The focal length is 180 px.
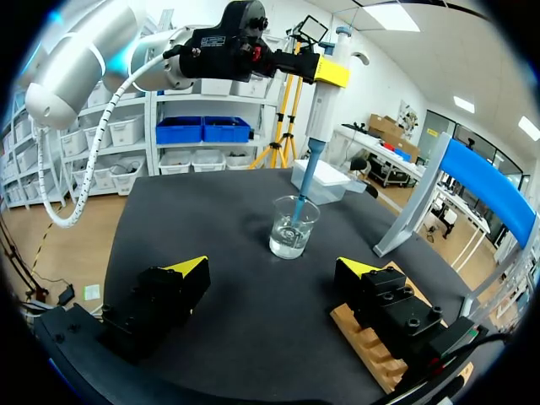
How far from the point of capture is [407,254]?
310 mm

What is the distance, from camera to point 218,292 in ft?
0.656

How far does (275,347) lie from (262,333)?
23mm

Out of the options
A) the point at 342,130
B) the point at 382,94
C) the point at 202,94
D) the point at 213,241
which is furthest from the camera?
the point at 382,94

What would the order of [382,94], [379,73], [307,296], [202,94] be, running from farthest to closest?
[382,94] > [379,73] > [202,94] > [307,296]

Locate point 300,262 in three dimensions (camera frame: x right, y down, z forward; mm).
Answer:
(43, 104, 268)

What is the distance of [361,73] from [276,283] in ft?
10.874

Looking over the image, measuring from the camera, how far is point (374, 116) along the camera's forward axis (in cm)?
260.6

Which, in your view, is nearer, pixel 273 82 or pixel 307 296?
pixel 307 296

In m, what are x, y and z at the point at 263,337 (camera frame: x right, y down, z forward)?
(-0.011, 0.161, 0.158)

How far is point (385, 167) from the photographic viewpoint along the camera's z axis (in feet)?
8.903

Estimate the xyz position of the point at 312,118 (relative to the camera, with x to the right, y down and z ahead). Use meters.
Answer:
(0.037, -0.075, 0.156)

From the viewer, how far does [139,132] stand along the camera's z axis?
126.0cm

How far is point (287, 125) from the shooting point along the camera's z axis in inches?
87.48

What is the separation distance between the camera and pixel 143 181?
1.228 ft

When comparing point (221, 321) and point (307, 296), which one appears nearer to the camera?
point (221, 321)

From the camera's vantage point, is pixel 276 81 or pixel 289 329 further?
pixel 276 81

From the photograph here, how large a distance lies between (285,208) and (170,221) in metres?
0.213

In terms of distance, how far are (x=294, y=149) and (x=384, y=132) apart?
1.977 meters

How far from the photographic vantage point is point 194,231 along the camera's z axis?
0.922 ft

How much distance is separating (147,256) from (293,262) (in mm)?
231

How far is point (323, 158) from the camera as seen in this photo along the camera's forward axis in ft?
9.162

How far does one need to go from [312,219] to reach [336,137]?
243.3 cm
